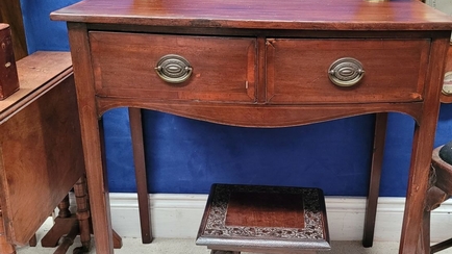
Compute the depth of the carved wooden stool in camera coordinates. Report lengths in feet. Number only.
6.3
Find the depth of pixel <55, 140>. Report lengths in feet. Number only.
6.4
The table top at <256, 11> closer than 8 feet to the lens? Answer yes or no.
yes
Now determine: the long drawer at <175, 67> or pixel <61, 115>, which is farther from the camera?
pixel <61, 115>
Give the depth of pixel <374, 174> relative to the camera. Report lengths in feet. Number only.
7.4
Looking at this photo, what's the depth of pixel <129, 155> in feet? Number only.
7.6
